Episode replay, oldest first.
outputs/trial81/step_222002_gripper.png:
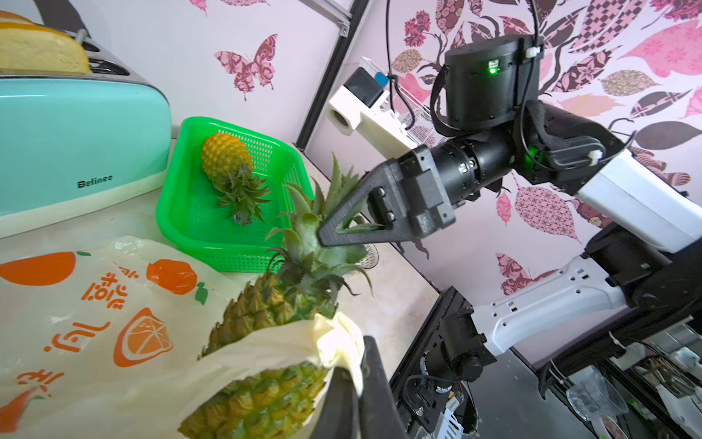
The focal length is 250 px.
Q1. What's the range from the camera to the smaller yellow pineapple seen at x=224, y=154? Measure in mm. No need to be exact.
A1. 534 millimeters

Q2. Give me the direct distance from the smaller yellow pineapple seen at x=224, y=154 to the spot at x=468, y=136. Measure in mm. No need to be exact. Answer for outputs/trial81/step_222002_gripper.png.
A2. 484 millimeters

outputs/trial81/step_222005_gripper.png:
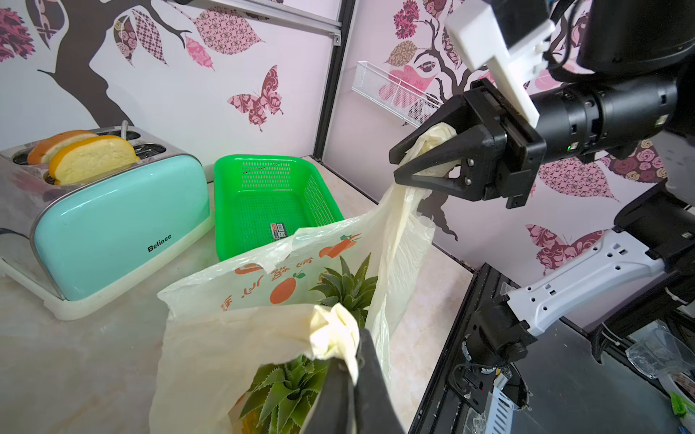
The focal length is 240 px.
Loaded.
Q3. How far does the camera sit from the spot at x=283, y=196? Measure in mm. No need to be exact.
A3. 729 millimeters

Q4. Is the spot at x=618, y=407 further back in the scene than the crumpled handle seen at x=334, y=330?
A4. Yep

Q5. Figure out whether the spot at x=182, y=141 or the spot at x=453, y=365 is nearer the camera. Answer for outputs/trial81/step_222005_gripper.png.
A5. The spot at x=453, y=365

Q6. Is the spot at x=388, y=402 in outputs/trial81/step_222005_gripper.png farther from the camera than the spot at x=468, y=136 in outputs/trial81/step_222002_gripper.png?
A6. Nope

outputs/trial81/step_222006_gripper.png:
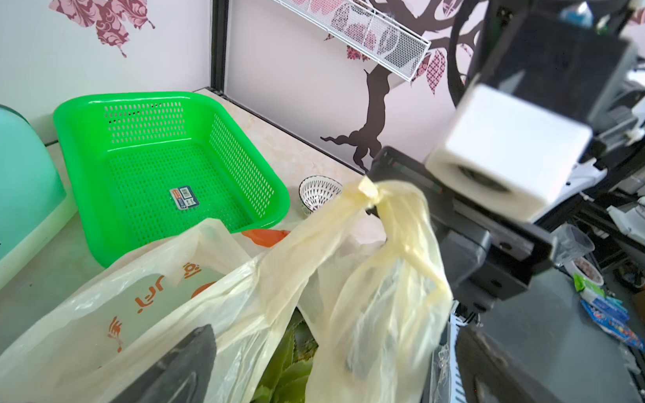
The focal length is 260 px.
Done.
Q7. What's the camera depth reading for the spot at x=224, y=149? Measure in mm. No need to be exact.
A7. 574 millimeters

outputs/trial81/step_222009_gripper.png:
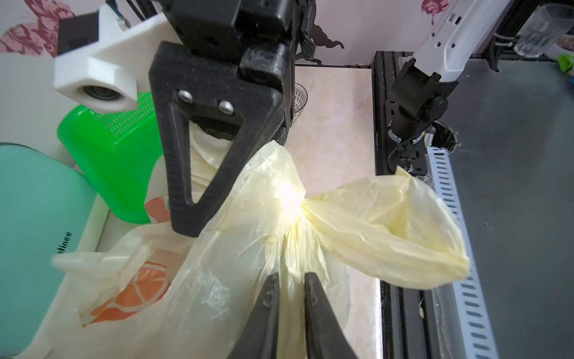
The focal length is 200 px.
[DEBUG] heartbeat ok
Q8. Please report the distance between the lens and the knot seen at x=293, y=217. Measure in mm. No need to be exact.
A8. 112 millimeters

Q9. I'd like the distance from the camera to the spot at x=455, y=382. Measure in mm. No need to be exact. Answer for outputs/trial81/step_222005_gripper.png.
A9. 444 millimeters

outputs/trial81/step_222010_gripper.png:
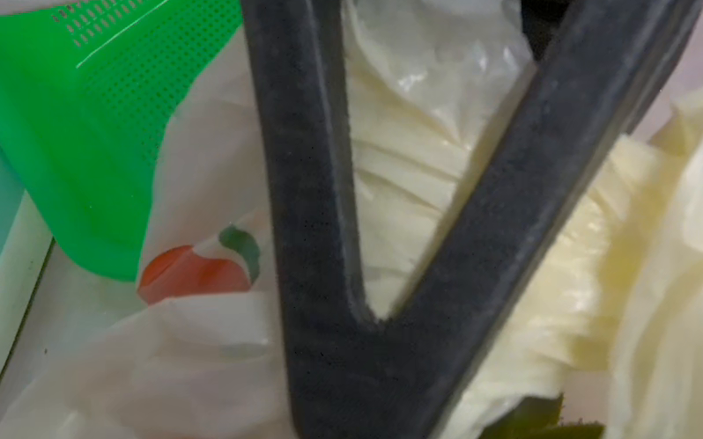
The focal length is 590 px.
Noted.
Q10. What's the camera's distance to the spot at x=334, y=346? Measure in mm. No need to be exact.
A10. 73 millimeters

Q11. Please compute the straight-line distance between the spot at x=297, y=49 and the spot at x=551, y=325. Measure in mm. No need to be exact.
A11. 47 millimeters

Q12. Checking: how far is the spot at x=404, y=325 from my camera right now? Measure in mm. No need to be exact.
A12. 70 millimeters

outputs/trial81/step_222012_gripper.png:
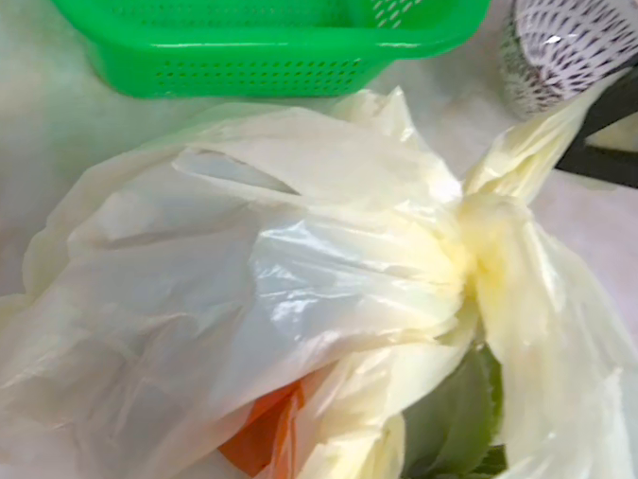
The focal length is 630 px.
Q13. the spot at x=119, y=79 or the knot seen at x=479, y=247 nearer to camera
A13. The knot seen at x=479, y=247

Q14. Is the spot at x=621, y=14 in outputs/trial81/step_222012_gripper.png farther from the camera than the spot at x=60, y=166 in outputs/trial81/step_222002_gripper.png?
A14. Yep

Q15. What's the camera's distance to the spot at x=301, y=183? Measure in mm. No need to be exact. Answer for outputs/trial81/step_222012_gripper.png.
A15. 153 millimeters

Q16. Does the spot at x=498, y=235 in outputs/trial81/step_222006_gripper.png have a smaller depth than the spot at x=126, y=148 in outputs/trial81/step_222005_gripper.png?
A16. Yep

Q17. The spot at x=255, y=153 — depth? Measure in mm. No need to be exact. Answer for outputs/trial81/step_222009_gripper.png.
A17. 104 millimeters

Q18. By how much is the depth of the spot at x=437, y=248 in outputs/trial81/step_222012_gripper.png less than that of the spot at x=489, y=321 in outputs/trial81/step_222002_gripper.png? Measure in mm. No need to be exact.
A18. 256 millimeters

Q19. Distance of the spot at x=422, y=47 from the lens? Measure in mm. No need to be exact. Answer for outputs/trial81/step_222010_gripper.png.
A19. 77 millimeters

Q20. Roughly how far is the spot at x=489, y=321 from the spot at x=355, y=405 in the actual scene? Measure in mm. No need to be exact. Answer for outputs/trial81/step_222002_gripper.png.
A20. 424 millimeters

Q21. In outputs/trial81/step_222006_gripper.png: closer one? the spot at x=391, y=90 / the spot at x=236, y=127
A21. The spot at x=236, y=127

